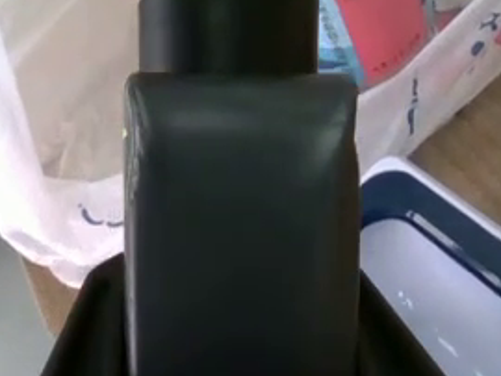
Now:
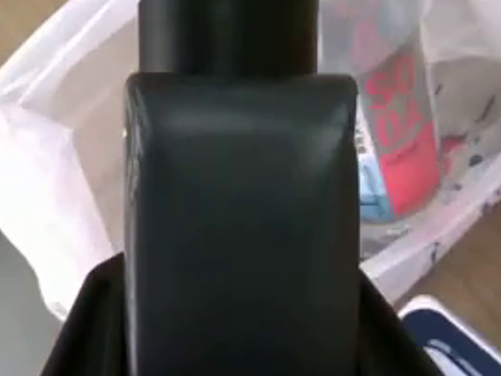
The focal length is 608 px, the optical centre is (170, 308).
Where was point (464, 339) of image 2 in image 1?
[435, 203]
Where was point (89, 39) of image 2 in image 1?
out of view
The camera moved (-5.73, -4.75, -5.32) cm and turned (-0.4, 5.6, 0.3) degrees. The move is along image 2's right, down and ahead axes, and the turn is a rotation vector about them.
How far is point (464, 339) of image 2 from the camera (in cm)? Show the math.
Match in image 1: (435, 203)
Lens distortion: small
Without the rotation = (435, 203) rotated by (0.4, -5.6, -0.3) degrees = (367, 201)
Parallax in y = 201 - 339 = -138 px
Pixels from centre = 201 - 308 = -107 px
Depth = (focal length * move down - pixels from centre * move ahead) / parallax = (608 * (-4.75) - (-107) * (-5.32)) / (-138) = (-2888 - 569.24) / (-138) = -3457.24 / (-138) = 25.1 cm
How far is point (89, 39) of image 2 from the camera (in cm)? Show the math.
Match in image 1: out of view, so can't triangulate
Depth by eye ~ 35.7 cm
